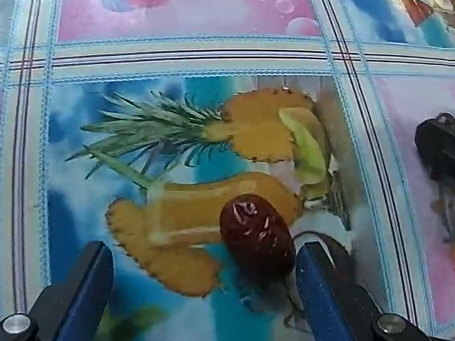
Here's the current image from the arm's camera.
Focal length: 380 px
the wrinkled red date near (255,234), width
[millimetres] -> Approximately 21 millimetres.
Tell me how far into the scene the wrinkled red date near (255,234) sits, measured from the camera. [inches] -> Approximately 5 inches.
